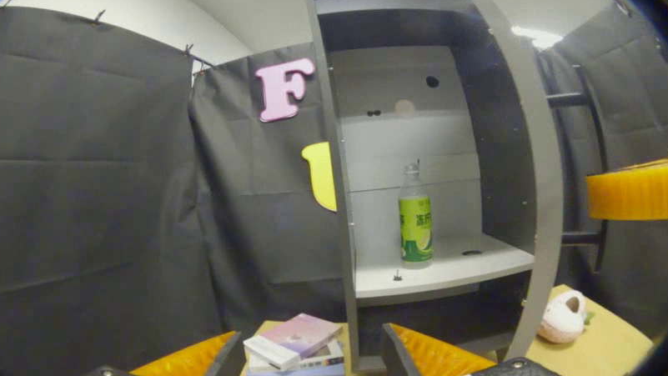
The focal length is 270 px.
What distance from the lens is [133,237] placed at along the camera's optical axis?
2.462 feet

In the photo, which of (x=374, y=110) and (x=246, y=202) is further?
(x=246, y=202)

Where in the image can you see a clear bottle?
(414,218)

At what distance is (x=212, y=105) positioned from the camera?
46.50 inches

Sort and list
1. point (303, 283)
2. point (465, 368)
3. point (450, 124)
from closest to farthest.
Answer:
point (465, 368), point (450, 124), point (303, 283)

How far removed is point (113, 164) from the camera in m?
0.708

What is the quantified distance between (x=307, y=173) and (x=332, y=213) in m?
0.220

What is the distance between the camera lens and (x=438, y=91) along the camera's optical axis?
72.5 cm

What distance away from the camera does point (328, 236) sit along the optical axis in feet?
3.566

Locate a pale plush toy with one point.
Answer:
(562, 317)

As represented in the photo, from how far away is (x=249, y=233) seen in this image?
1091 millimetres

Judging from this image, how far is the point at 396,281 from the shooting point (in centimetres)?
48.5

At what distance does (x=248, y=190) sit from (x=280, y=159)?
0.212 m

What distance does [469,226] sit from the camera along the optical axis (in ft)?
2.341

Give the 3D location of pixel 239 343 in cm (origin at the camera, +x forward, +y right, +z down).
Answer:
(11.6, -4.9, 9.7)

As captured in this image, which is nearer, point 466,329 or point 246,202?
point 466,329

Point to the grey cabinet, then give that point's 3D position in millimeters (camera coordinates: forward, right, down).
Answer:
(349, 223), at (426, 25, 64)

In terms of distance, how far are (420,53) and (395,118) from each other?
0.271 meters

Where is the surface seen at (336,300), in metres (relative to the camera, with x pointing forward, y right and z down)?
(1.049, 0.020, 0.545)

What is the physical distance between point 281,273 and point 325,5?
1087 millimetres
